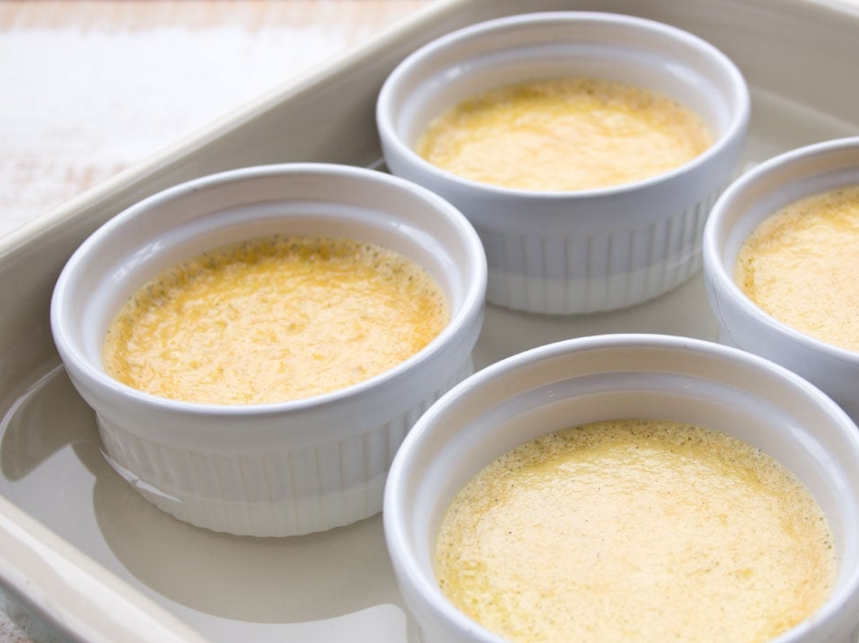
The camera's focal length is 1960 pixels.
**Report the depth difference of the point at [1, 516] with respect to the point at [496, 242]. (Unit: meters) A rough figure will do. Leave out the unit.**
-0.09

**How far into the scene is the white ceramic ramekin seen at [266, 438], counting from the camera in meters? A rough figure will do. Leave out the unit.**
0.39

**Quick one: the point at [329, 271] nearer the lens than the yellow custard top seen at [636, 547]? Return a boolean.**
False

